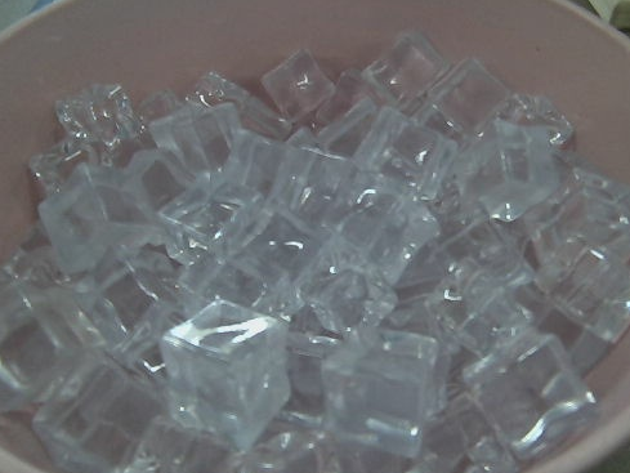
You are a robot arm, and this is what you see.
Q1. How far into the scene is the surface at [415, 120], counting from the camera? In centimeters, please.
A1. 20.4 cm

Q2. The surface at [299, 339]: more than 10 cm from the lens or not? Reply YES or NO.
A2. YES

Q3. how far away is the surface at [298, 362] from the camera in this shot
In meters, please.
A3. 0.154 m

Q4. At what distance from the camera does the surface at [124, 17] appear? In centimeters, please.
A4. 21.3 cm

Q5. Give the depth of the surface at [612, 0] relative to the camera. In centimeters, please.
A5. 35.3 cm

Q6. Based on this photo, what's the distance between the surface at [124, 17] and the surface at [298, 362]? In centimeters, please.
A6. 13.9 cm

